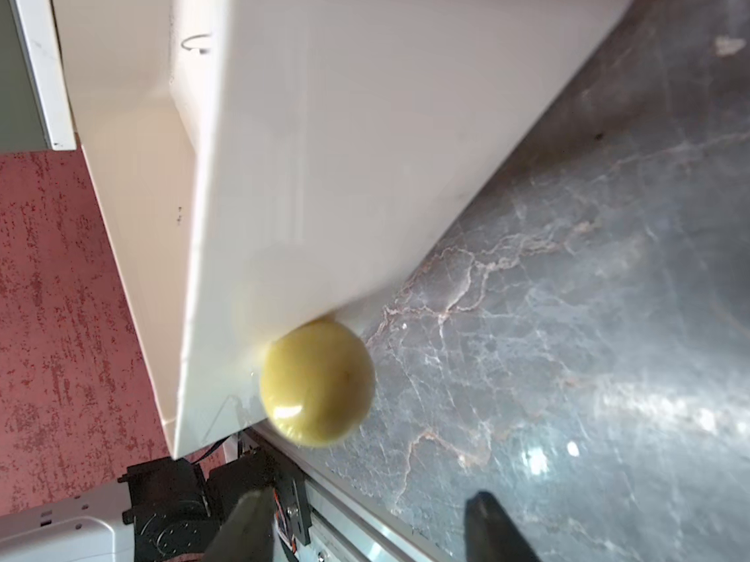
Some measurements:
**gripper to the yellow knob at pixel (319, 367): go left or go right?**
Left, judging by the image.

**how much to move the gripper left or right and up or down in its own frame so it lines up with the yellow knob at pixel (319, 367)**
Shift 1.1 centimeters left and 2.3 centimeters up.

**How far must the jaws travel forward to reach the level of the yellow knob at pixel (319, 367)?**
Approximately 1.9 centimeters.

